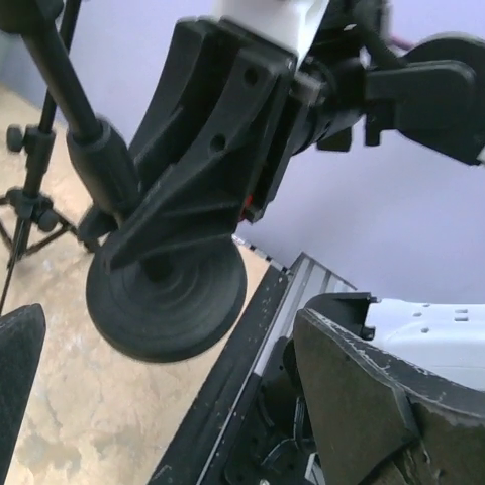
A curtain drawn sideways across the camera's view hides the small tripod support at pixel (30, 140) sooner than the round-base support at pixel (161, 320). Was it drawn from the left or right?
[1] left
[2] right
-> [1]
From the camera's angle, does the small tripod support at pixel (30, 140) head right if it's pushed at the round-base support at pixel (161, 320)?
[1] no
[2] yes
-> [2]
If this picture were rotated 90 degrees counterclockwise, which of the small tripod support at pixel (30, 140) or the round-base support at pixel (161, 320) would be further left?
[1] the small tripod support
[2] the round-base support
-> [1]
